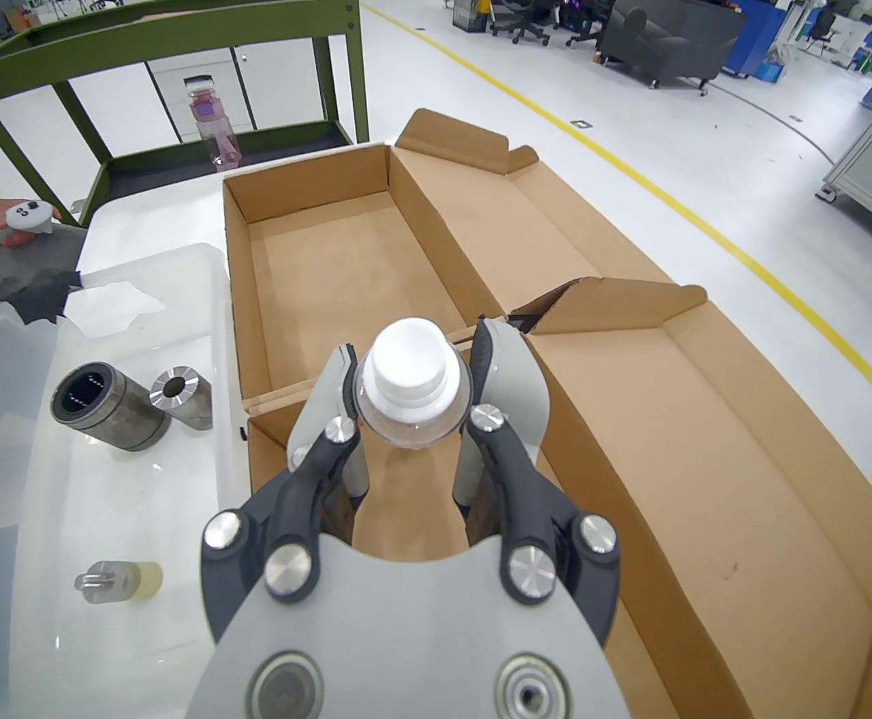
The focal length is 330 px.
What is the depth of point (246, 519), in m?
0.071
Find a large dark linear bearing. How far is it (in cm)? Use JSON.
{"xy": [104, 408], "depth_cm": 22.8}
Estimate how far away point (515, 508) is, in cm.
6.8
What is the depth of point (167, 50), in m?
0.485
